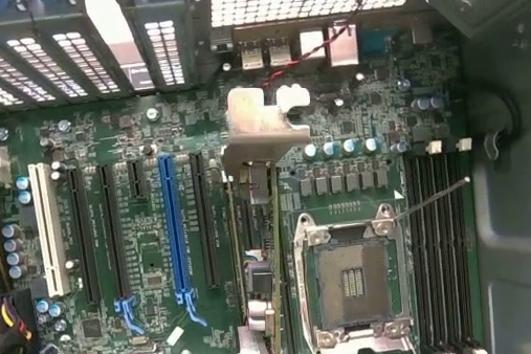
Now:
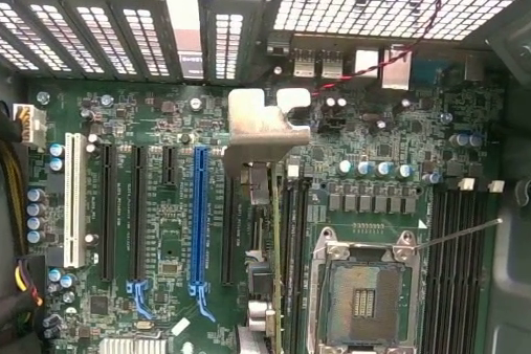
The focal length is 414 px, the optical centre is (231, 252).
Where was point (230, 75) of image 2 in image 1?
[180, 80]
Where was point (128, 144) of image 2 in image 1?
[92, 165]
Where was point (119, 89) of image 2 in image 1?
[75, 112]
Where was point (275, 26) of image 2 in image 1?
[214, 24]
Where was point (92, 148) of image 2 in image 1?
[57, 175]
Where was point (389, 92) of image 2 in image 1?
[341, 69]
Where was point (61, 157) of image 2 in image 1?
[28, 189]
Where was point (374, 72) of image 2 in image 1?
[320, 52]
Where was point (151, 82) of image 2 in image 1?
[104, 100]
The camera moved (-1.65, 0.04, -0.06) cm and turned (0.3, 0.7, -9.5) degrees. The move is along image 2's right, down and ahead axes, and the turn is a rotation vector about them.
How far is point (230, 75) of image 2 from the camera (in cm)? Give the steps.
Match in image 1: (180, 80)
Lens distortion: small
With the camera's turn undone = (180, 80) rotated by (-0.3, -0.7, 9.5) degrees = (204, 76)
Disparity in x = 204 - 230 = -26 px
Pixels from centre = 204 - 231 = -27 px
Depth = (focal length · move right - pixels from centre · move ahead) / disparity = (414 · (-1.65) - (-27) · (-0.06)) / (-26) = (-683.1 - 1.62) / (-26) = -684.72 / (-26) = 26.3 cm
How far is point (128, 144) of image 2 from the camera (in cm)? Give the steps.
Match in image 1: (92, 165)
Lens distortion: small
With the camera's turn undone = (92, 165) rotated by (-0.3, -0.7, 9.5) degrees = (103, 145)
Disparity in x = 103 - 128 = -25 px
Pixels from centre = 103 - 231 = -128 px
Depth = (focal length · move right - pixels from centre · move ahead) / disparity = (414 · (-1.65) - (-128) · (-0.06)) / (-25) = (-683.1 - 7.68) / (-25) = -690.78 / (-25) = 27.6 cm
